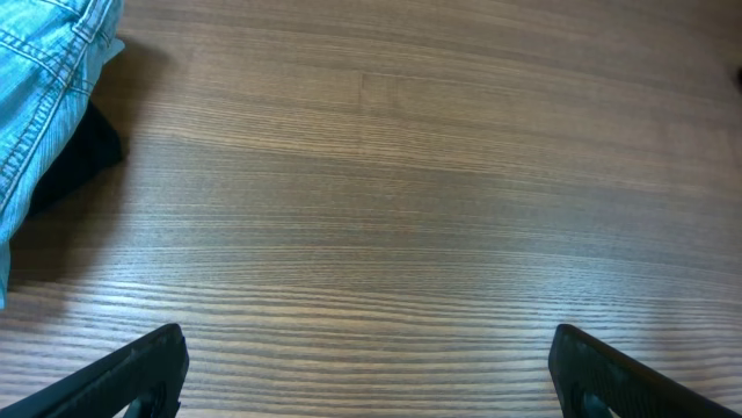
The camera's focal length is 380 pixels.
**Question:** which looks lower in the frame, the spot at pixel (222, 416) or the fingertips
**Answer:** the spot at pixel (222, 416)

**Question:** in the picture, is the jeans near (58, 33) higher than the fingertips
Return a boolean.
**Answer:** true

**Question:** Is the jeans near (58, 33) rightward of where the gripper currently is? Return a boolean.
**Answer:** false

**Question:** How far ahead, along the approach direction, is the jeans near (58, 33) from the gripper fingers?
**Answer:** 8.3 inches

